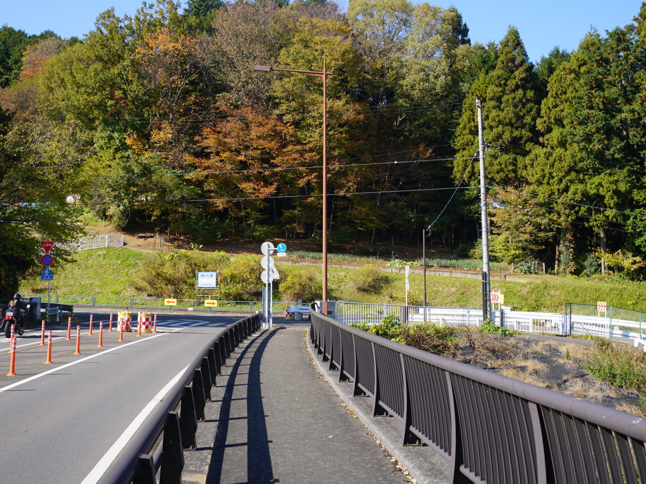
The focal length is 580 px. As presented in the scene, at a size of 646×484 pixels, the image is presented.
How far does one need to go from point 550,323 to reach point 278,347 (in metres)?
18.5

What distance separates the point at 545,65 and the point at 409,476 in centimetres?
6644

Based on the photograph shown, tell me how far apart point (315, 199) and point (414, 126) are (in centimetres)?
1410

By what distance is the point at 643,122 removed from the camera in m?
49.3

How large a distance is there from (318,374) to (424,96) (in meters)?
55.6

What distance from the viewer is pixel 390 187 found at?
209 ft

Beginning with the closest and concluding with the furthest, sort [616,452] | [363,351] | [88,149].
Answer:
[616,452]
[363,351]
[88,149]

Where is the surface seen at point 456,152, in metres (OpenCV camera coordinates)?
(14.91, -10.01, 66.00)

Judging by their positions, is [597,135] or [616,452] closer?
[616,452]

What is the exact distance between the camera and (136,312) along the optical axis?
38920 mm

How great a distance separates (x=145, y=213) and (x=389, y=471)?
181 feet

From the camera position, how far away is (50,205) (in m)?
29.6

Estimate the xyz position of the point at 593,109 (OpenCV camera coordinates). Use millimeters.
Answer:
(23573, -11639, 51977)

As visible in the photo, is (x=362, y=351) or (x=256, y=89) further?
(x=256, y=89)

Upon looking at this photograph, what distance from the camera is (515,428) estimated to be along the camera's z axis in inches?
158

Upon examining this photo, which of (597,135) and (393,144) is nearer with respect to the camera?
(597,135)

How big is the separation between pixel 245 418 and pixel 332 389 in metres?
2.86

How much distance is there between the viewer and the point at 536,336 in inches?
1077

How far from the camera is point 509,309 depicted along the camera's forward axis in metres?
35.0

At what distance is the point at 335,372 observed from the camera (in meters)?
12.4

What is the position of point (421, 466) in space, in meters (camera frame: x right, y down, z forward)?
(0.95, 2.17, 5.69)

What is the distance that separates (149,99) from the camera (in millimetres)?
59077

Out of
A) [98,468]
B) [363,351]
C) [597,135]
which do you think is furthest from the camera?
[597,135]
